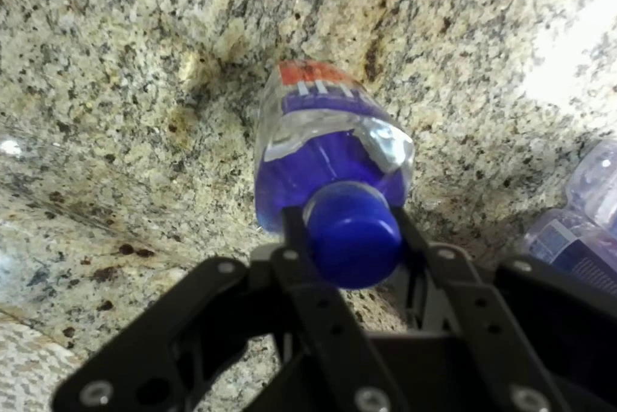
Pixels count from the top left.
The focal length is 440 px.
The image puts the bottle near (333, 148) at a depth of 17.4 cm.
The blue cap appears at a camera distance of 13.7 cm.
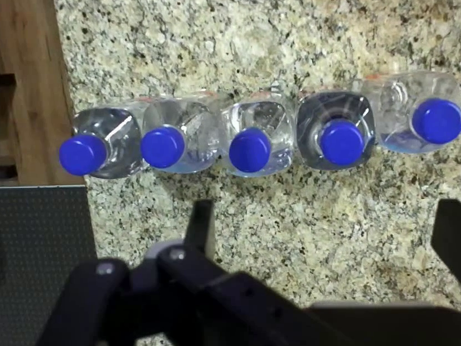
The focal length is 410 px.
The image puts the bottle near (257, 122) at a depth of 32.6 cm.
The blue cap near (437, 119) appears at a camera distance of 27.2 cm.
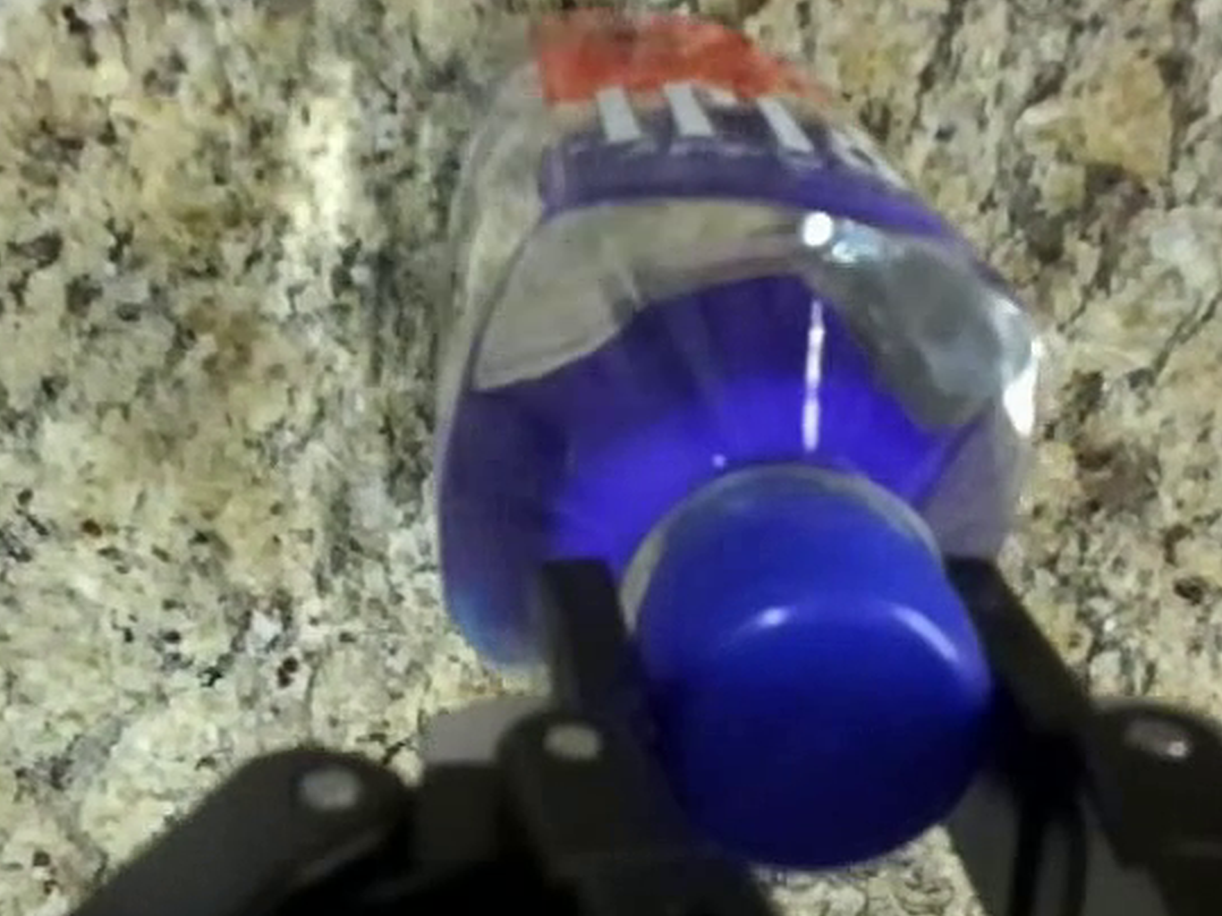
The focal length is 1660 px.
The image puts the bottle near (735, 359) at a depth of 16.4 cm.
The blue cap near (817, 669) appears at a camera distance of 13.4 cm.
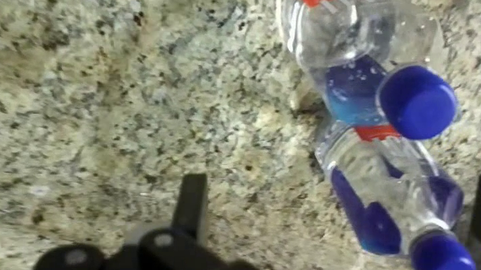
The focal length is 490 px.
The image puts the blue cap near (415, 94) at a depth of 21.8 cm.
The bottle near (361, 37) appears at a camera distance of 27.3 cm.
